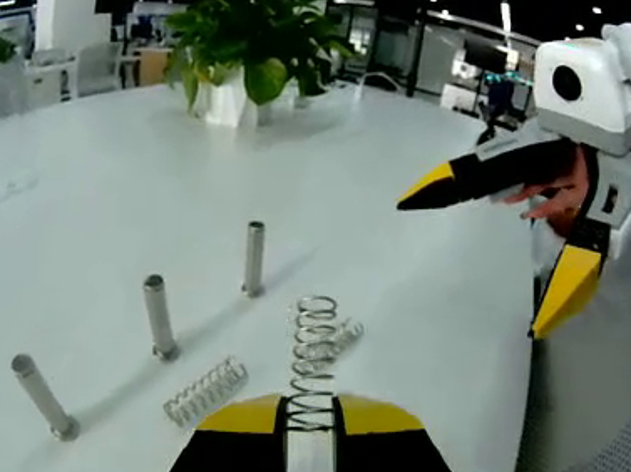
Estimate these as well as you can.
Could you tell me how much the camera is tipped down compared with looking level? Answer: 30 deg
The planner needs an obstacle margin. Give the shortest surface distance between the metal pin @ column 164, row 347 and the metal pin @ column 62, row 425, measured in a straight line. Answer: 6.8cm
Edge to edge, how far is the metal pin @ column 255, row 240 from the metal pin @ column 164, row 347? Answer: 7.0cm
